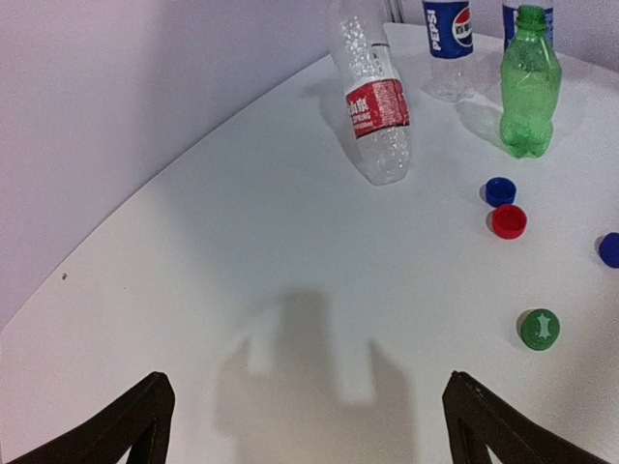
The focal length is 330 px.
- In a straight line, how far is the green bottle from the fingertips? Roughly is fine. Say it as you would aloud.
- twelve inches
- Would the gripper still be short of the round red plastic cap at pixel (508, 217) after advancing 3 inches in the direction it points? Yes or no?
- yes
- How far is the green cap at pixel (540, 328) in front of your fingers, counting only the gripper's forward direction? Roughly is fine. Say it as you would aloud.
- three inches
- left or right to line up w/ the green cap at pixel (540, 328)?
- right
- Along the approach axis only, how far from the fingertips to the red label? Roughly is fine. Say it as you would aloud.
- ten inches
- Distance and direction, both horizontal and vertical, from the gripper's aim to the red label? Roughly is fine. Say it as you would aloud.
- right three inches, then up three inches
